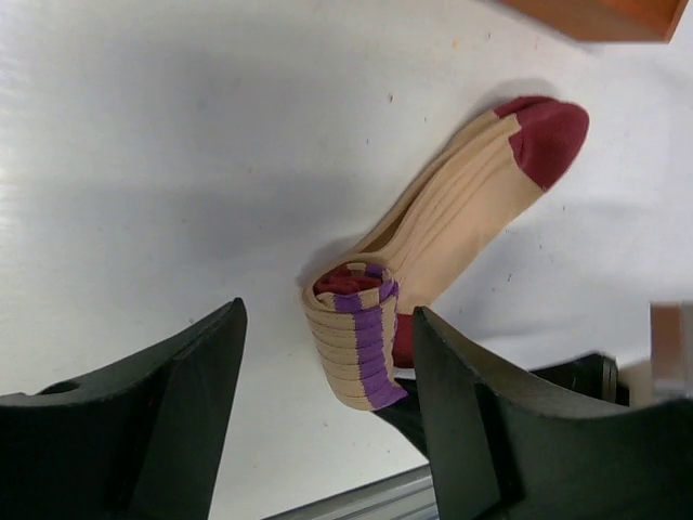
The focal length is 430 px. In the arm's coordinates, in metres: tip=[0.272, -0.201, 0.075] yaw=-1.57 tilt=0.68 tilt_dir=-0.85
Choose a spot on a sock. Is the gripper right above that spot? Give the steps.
Sock: at (506, 157)
Going straight down, the gripper lands at: (260, 245)
Error right in the picture: about 0.146 m
Error up in the picture: about 0.030 m
Picture right, in the arm's axes = (cos(yaw), sin(yaw)) = (cos(-1.57), sin(-1.57)) = (0.001, -1.000)
Picture up, in the arm's axes = (-sin(yaw), cos(yaw)) = (1.000, 0.001)
Move = error right * picture right + error up * picture up = 0.146 * (0.001, -1.000) + 0.030 * (1.000, 0.001) = (0.030, -0.146) m
Goal = tip + move = (0.272, -0.201) + (0.030, -0.146) = (0.302, -0.347) m
Length of the move = sqrt(0.030^2 + (-0.146)^2) = 0.149 m
Lined up (within 0.02 m)? 0.149 >= 0.02, so no
